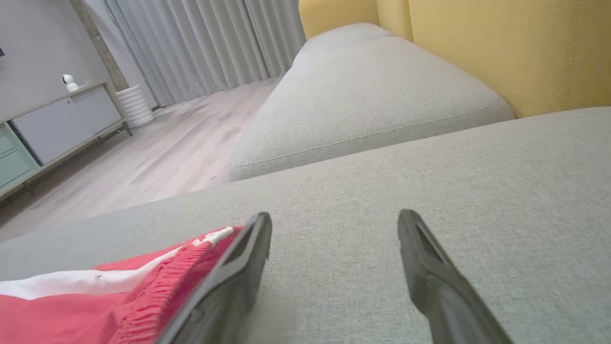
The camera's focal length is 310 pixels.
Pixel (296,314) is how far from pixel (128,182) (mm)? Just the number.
1893
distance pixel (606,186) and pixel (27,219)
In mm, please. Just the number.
2348
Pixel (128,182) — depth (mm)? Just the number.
1816
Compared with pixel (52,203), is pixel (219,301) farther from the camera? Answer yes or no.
no
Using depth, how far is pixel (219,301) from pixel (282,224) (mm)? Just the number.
212
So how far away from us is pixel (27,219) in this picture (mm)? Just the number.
1769
